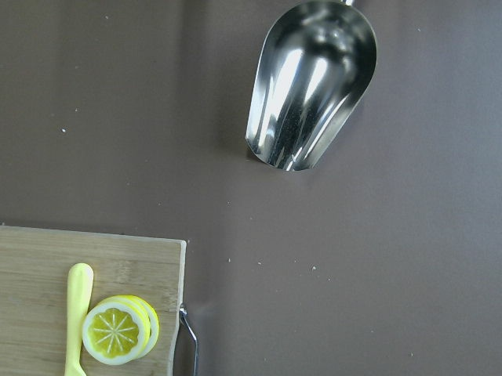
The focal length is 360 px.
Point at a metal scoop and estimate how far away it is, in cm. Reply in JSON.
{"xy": [318, 59], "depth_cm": 32.4}
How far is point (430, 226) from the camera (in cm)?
34.1
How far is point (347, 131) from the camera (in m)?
0.345
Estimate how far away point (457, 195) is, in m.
0.340
